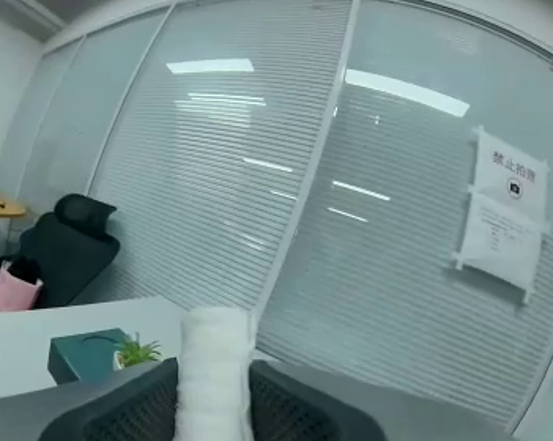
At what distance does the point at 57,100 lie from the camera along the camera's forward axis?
1376 mm

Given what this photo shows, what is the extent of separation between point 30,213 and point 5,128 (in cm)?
174.9

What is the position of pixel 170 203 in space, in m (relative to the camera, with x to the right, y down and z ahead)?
(-0.447, -0.078, 0.952)

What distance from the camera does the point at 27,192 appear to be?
1.249m

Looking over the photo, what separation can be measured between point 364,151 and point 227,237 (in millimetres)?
585

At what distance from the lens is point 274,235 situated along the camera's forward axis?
0.849 m

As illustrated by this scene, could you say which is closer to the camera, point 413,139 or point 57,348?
point 57,348

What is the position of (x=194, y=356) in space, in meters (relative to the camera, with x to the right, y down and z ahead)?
(-0.035, 0.062, 0.093)

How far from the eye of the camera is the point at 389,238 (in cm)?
78.8

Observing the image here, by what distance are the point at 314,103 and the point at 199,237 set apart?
695 mm

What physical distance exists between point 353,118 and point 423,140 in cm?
26.0

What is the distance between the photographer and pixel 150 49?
3.905ft

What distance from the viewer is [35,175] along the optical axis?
125.6 cm

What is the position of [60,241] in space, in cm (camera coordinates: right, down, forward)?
(-95.7, 7.9, 78.4)

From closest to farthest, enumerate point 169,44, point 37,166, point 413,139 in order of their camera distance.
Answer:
point 413,139, point 169,44, point 37,166

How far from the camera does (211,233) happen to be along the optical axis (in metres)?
0.891

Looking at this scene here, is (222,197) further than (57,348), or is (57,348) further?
(222,197)

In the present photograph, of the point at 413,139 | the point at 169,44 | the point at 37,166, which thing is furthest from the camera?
the point at 37,166

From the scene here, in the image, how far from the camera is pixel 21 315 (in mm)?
310

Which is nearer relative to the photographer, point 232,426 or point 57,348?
point 232,426

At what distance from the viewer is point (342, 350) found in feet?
2.434

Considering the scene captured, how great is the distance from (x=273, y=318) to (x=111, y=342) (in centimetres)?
56.2

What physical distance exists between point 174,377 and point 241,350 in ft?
0.111
